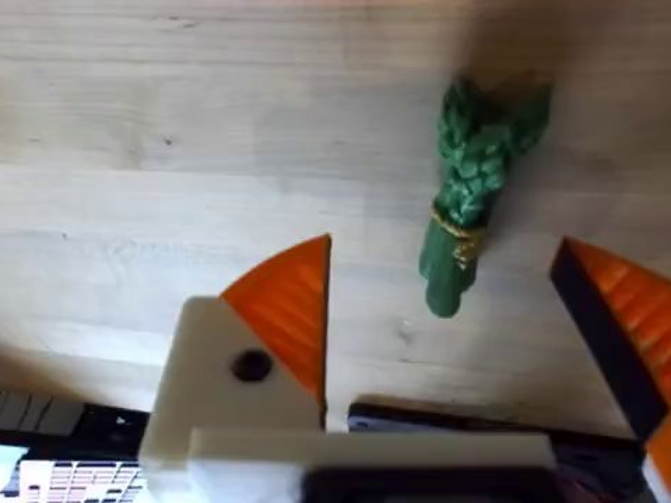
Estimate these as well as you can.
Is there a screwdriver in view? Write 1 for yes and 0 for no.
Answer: 0
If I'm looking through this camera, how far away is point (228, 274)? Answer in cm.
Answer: approx. 26.6 cm
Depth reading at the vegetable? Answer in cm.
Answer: approx. 17.3 cm
